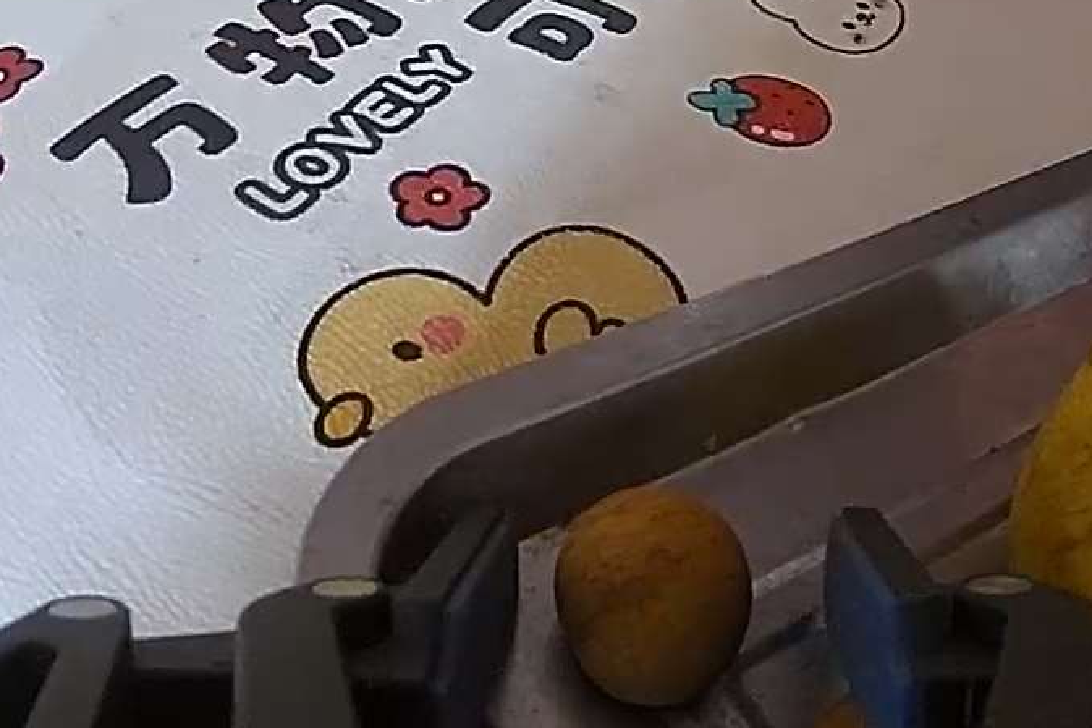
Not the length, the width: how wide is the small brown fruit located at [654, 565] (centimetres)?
2.5 centimetres
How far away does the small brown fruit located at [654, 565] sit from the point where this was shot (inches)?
5.9 inches
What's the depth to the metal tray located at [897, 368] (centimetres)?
21.0 centimetres
